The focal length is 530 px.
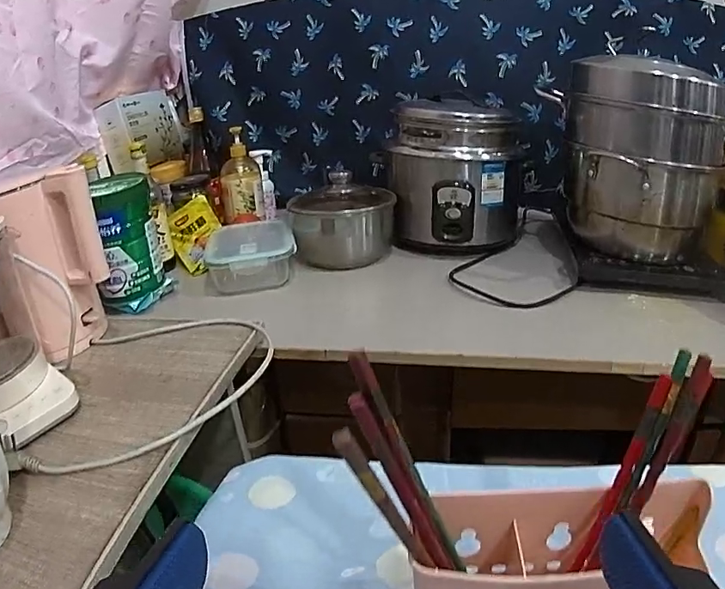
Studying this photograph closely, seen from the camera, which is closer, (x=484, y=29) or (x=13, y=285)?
(x=13, y=285)

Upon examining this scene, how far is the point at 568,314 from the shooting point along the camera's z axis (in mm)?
720

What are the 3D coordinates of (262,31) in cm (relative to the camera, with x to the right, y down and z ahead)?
(-23.3, -60.5, 108.7)

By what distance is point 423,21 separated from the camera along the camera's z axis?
1013mm

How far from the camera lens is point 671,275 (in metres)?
0.750

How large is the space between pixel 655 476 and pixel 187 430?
403 mm

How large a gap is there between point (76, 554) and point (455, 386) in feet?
1.904

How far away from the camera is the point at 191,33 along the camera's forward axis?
1.113 metres

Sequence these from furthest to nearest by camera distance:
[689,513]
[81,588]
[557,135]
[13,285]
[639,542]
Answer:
[557,135] > [13,285] > [81,588] > [689,513] > [639,542]

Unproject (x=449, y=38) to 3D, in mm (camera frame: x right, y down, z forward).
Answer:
(173, -549, 1018)

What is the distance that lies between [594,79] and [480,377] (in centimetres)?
50.1

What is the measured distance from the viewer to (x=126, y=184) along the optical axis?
757mm

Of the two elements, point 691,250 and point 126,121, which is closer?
point 691,250

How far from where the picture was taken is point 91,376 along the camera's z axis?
592mm

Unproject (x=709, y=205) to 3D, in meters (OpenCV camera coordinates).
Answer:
(0.566, -0.168, 0.734)

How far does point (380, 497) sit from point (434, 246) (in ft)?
2.449

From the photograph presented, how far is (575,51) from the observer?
3.176 feet

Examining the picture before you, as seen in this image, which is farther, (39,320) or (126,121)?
(126,121)

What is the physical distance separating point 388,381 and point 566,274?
0.354 meters

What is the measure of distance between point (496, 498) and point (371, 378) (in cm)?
11.1

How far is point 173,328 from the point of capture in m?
0.686

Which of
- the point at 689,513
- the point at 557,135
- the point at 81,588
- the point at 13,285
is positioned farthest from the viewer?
the point at 557,135

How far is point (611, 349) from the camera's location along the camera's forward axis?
0.628m
